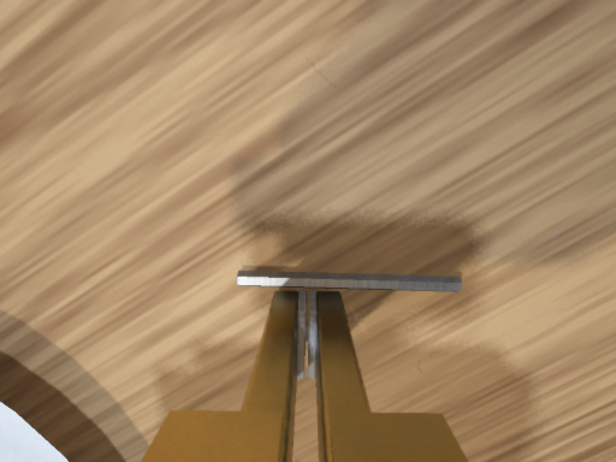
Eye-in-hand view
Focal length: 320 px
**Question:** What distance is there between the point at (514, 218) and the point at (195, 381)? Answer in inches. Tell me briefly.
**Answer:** Best guess: 5.1 inches.

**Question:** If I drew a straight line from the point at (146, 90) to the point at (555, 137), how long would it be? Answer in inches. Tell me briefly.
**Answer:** Somewhere around 5.2 inches.

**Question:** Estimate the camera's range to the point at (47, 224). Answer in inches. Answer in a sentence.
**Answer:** The point at (47, 224) sits about 4.4 inches away.

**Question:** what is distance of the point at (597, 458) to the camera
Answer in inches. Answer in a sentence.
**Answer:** The camera is 5.0 inches from the point at (597, 458).

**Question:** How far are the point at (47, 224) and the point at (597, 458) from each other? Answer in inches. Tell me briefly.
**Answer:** Just about 8.8 inches.

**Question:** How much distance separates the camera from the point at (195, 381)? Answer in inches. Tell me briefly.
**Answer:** Close to 4.8 inches.

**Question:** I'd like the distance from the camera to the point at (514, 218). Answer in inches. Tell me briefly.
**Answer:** About 4.3 inches.

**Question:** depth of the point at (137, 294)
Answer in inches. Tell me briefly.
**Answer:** 4.6 inches.

